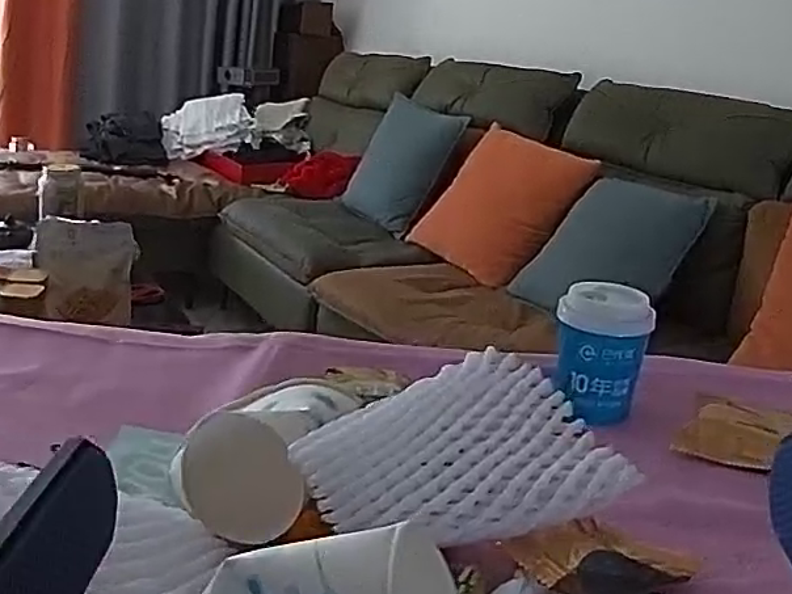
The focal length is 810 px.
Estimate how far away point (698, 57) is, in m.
2.146
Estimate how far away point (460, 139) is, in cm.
239.7
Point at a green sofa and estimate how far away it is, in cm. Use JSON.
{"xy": [696, 167], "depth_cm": 185.8}
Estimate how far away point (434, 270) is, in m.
2.005
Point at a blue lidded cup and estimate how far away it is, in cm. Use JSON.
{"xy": [605, 370], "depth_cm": 46.4}
